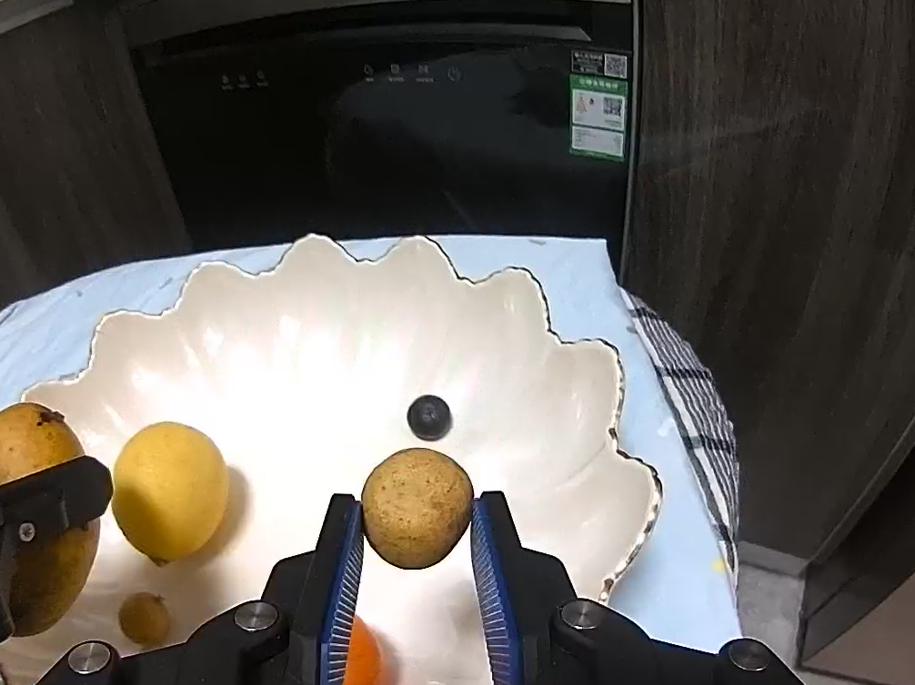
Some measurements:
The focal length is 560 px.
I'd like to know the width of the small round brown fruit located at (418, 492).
26 millimeters
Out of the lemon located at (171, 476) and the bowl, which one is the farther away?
The bowl
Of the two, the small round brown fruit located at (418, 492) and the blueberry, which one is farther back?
The blueberry
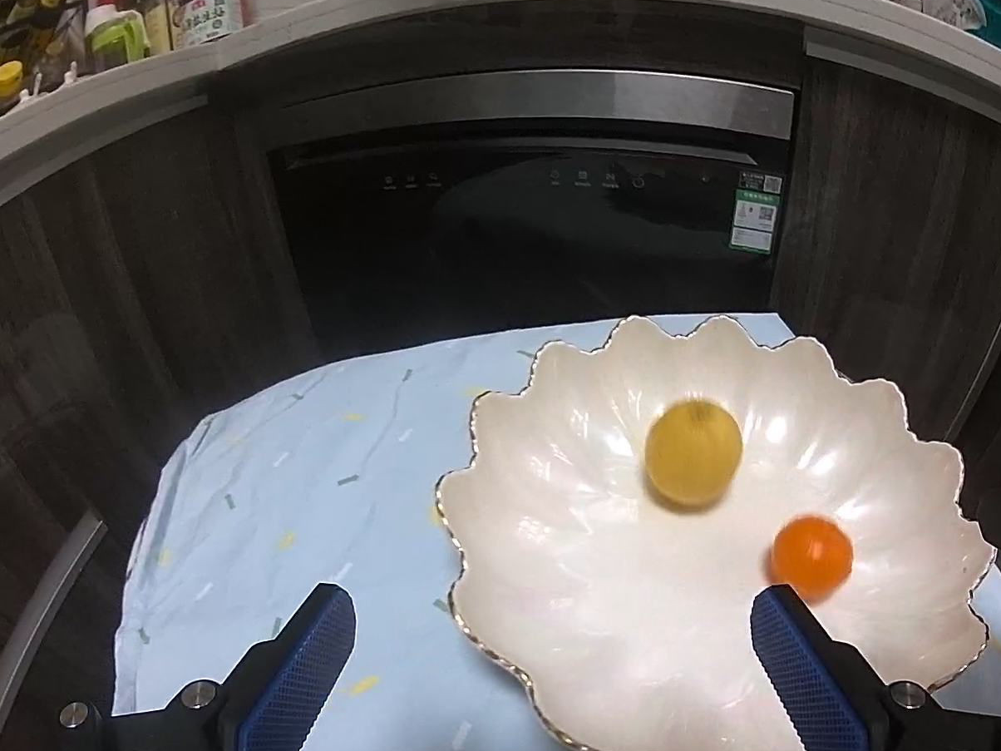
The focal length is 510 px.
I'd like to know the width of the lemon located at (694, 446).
53 millimeters
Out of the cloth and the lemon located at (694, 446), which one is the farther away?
The cloth
